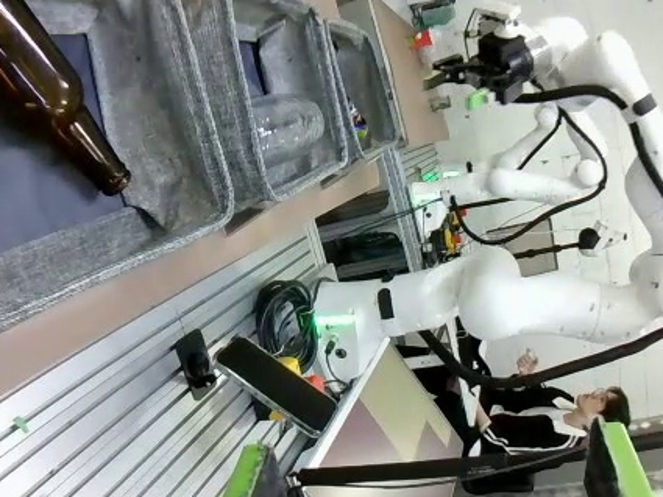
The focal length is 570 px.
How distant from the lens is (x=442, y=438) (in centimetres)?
127.7

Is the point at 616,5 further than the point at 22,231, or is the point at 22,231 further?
the point at 616,5

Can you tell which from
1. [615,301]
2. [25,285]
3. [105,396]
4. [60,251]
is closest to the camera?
[25,285]

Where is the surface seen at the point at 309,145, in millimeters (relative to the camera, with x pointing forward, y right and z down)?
(729, -28, -134)

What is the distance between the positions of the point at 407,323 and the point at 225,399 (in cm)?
38.2

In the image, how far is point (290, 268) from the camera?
3.392 ft

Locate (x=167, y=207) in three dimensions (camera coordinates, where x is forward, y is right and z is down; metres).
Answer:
(0.452, -0.134, -0.035)

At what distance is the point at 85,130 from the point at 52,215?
0.064 metres

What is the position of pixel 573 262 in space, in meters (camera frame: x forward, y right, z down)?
(2.584, 1.173, 0.053)

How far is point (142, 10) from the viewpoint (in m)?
0.422

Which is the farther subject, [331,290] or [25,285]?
[331,290]

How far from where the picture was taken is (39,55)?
317mm

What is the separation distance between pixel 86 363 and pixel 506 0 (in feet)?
9.202

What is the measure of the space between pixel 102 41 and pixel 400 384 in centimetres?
97.6

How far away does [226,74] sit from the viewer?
471 mm

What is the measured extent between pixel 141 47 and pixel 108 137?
8.0 centimetres

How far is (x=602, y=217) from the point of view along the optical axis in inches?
106.87

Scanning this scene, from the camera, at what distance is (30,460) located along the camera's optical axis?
1.453 ft

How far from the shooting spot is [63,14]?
38.6 cm

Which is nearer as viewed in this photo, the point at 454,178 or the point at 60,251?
the point at 60,251

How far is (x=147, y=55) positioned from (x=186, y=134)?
0.076 meters

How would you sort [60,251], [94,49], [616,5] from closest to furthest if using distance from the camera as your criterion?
1. [60,251]
2. [94,49]
3. [616,5]

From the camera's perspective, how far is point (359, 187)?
105.7cm
